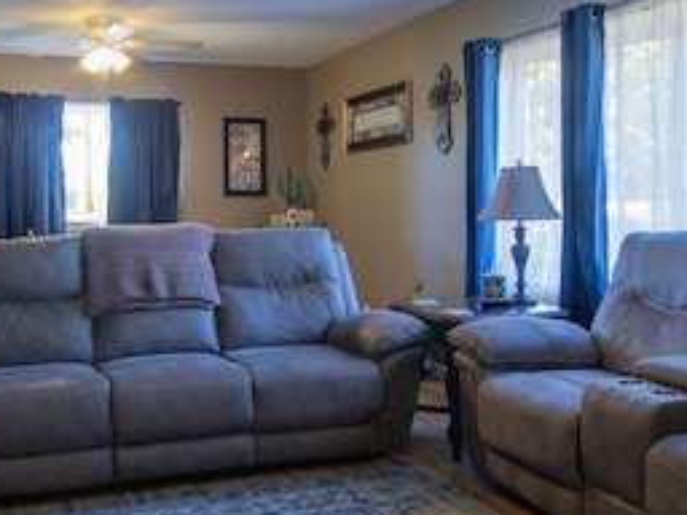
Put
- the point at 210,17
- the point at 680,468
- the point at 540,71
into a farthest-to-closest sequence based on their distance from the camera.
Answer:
1. the point at 210,17
2. the point at 540,71
3. the point at 680,468

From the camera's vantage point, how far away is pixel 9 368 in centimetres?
333

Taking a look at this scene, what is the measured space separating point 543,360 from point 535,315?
0.47 meters

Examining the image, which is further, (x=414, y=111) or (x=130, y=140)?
(x=130, y=140)

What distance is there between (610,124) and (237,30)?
9.43ft

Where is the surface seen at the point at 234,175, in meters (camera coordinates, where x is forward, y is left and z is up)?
(7.20, 1.00, 0.74)

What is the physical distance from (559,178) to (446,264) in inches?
48.1

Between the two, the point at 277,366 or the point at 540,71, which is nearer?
the point at 277,366

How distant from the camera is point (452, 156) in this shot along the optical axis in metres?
5.26

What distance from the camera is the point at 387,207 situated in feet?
20.0

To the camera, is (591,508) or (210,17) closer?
(591,508)

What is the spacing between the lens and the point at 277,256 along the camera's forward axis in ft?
13.5

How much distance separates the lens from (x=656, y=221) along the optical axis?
12.5 ft

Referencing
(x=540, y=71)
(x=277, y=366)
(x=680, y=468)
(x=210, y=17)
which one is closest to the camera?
(x=680, y=468)

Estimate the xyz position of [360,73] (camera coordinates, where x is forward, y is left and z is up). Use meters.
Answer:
(6.42, -0.12, 1.46)

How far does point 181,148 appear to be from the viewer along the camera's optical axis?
688 centimetres

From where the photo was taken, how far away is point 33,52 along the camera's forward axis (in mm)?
6240

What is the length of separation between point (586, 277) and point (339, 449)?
4.85 ft

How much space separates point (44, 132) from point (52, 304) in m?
3.17

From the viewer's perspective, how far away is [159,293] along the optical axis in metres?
3.75

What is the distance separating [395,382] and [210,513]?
3.41ft

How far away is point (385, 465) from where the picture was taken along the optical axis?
361 centimetres

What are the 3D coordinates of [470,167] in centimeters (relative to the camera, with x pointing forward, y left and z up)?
(491, -74, 54)
